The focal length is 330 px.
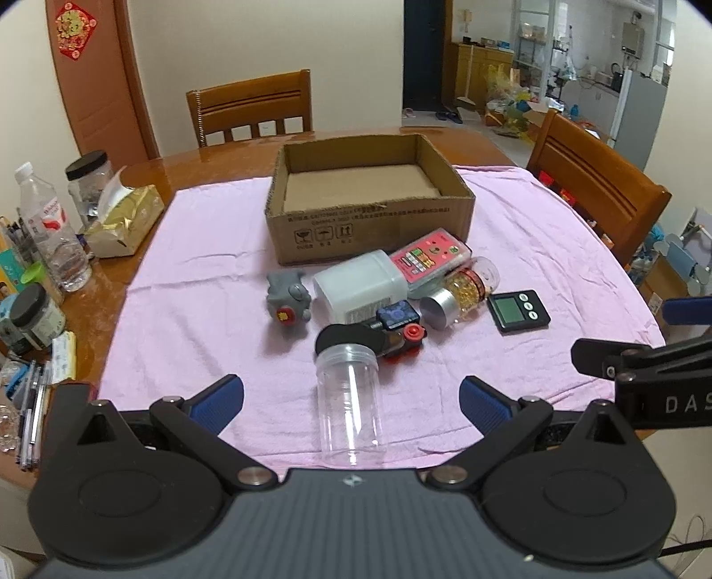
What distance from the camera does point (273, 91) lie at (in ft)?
2.785

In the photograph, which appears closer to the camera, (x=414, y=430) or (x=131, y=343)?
(x=414, y=430)

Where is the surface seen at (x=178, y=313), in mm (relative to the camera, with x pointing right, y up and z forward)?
(-207, -17, 356)

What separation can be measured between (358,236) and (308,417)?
21.5 cm

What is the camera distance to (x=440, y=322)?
31.9 centimetres

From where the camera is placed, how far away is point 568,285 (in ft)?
1.210

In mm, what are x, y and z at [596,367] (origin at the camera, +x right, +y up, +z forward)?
(115, -32, 122)

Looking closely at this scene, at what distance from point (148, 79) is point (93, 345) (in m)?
2.216

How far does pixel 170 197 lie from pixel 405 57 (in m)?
3.834

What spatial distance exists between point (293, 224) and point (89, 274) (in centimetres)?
36.8

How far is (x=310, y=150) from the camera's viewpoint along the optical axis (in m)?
0.531

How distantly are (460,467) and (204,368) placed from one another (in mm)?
303

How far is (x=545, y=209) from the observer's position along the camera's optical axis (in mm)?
487

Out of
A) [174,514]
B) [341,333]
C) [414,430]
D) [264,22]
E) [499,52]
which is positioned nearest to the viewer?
[174,514]

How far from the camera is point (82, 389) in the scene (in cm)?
27.2

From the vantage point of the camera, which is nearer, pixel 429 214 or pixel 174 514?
pixel 174 514

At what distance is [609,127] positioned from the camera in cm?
280.8

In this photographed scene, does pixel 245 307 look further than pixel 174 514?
Yes

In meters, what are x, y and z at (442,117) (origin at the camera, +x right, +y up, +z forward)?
(0.989, 1.987, 3.148)

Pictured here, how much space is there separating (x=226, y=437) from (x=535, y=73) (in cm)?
455.4

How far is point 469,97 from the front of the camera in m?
3.197

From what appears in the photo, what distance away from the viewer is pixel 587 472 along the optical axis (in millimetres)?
50

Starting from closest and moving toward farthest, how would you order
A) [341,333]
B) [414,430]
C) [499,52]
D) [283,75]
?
[414,430] < [341,333] < [283,75] < [499,52]
